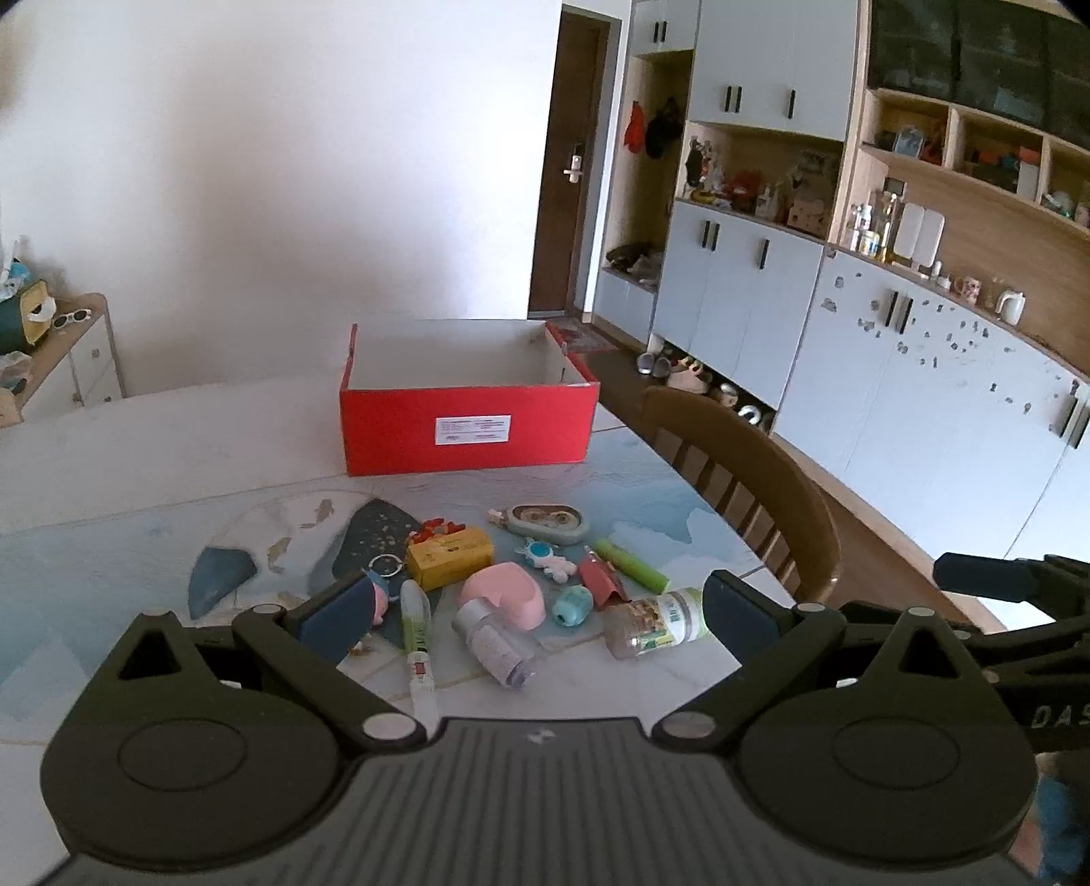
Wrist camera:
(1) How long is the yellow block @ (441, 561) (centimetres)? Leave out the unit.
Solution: 7.6
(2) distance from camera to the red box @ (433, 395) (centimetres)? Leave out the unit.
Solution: 51.1
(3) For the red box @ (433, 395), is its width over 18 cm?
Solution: Yes.
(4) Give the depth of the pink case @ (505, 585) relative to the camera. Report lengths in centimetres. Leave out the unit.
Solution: 41.5
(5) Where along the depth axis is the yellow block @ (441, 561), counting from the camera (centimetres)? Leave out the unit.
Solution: 41.8
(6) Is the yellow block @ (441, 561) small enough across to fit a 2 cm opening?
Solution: No.
